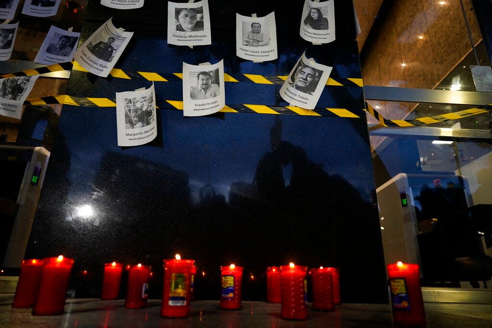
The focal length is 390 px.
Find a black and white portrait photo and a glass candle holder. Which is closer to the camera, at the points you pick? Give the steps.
Black and white portrait photo: pixel (136, 116), depth ≈ 177.6 cm
Glass candle holder: pixel (28, 283), depth ≈ 129.9 cm
Compare the depths: 129.9 < 177.6
Closer to the camera: glass candle holder
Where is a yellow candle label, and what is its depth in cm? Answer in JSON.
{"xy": [399, 294], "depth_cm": 115.0}
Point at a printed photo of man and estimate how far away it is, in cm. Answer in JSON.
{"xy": [204, 87], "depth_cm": 183.2}
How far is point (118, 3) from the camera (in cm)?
193.1
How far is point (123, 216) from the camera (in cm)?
165.1
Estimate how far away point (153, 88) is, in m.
1.815
